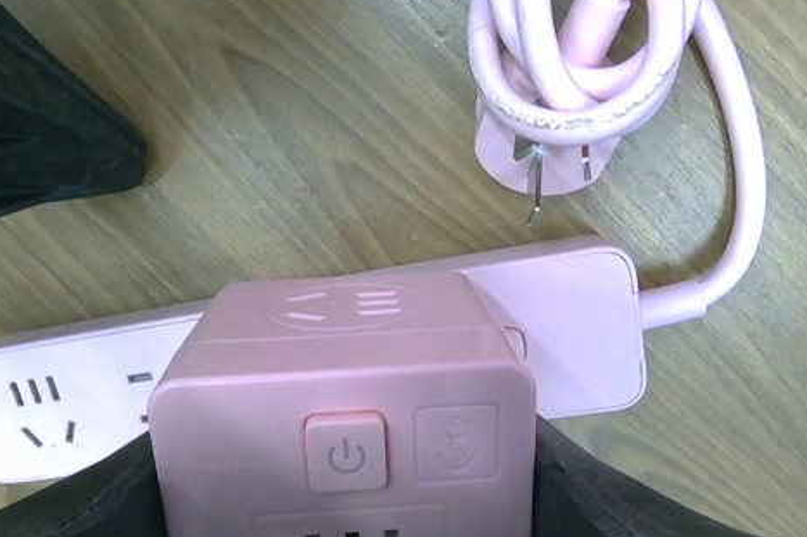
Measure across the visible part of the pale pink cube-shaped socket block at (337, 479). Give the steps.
Actual size: about 5.7 cm
Edge pixels: (160, 490), (531, 467)
Apparent size = sqrt((531 - 160)^2 + (490 - 467)^2) = 372 px
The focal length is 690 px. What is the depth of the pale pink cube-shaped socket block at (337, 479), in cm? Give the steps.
Distance from the camera = focal length * actual size / apparent size = 690 * 5.7 / 372 = 10.6 cm
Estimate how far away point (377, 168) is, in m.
0.19
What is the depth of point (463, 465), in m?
0.10
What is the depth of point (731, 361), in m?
0.20
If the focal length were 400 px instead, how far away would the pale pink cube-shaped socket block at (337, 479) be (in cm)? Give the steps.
Distance from the camera = focal length * actual size / apparent size = 400 * 5.7 / 372 = 6.1 cm
